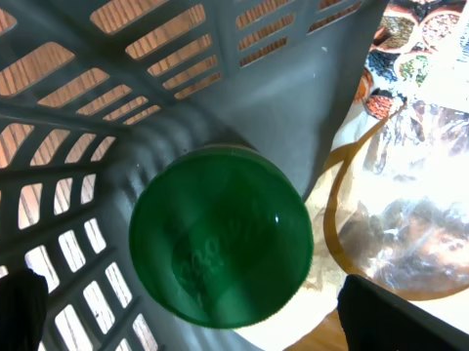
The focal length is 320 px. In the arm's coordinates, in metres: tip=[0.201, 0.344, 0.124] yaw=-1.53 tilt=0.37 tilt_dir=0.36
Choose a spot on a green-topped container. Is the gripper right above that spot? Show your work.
Green-topped container: pixel (222, 229)
Going straight down, the gripper lands at: (194, 263)
Offset right in the image ~ 0.010 m
Offset up in the image ~ 0.013 m
Image right, in the arm's axes = (cos(yaw), sin(yaw)) = (cos(-1.53), sin(-1.53)) = (0.041, -0.999)
Image up, in the arm's axes = (-sin(yaw), cos(yaw)) = (0.999, 0.041)
Move = offset right * image right + offset up * image up = 0.010 * (0.041, -0.999) + 0.013 * (0.999, 0.041) = (0.013, -0.009) m
Goal = tip + move = (0.201, 0.344) + (0.013, -0.009) = (0.214, 0.335) m
Distance to move = sqrt(0.013**2 + (-0.009)**2) = 0.016 m
Lined up (within 0.02 m)? 0.016 < 0.02, so yes
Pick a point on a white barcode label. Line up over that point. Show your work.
White barcode label: pixel (463, 82)
Going straight down, the gripper lands at: (194, 263)
Offset right in the image ~ 0.108 m
Offset up in the image ~ 0.070 m
Image right, in the arm's axes = (cos(yaw), sin(yaw)) = (cos(-1.53), sin(-1.53)) = (0.041, -0.999)
Image up, in the arm's axes = (-sin(yaw), cos(yaw)) = (0.999, 0.041)
Move = offset right * image right + offset up * image up = 0.108 * (0.041, -0.999) + 0.070 * (0.999, 0.041) = (0.074, -0.105) m
Goal = tip + move = (0.201, 0.344) + (0.074, -0.105) = (0.275, 0.239) m
Distance to move = sqrt(0.074**2 + (-0.105)**2) = 0.128 m
Lined up before moving (within 0.02 m)? 0.128 >= 0.02, so no
